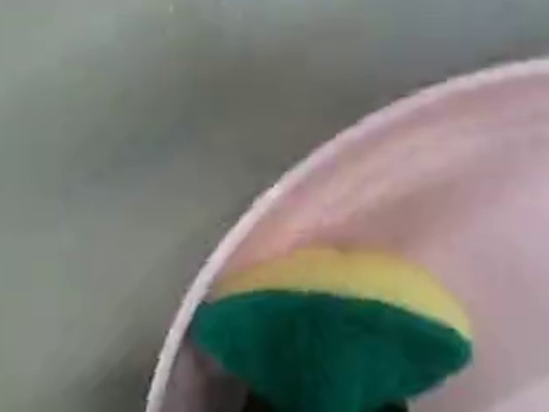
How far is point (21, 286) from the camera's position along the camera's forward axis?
0.557ft

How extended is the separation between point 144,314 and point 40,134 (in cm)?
4.9

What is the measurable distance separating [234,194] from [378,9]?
2.17 inches

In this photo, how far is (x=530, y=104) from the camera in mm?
141

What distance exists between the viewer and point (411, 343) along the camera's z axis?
13.4cm

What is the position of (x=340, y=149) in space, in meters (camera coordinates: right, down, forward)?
(0.014, -0.012, 0.141)

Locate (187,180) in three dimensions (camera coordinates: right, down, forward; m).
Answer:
(-0.020, -0.006, 0.163)

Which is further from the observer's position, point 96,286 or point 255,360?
point 96,286

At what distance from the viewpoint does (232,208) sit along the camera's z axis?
0.539ft

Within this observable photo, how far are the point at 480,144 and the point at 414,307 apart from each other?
0.136 ft

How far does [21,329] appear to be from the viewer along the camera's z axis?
172mm

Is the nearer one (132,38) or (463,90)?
(463,90)

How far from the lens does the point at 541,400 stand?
0.166 meters

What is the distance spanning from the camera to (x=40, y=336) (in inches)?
6.78

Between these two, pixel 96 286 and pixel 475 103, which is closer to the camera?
pixel 475 103

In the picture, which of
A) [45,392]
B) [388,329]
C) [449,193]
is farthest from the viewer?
[45,392]

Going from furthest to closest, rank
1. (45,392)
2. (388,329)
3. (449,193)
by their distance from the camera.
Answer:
(45,392) > (449,193) > (388,329)

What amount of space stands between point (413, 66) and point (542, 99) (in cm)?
3.1

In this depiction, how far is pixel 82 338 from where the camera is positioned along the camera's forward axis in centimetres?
17.2

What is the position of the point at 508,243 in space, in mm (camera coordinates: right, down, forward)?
(57, 9, 158)

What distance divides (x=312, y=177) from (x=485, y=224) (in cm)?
4.5

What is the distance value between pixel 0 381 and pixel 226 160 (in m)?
0.079

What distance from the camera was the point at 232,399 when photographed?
169mm
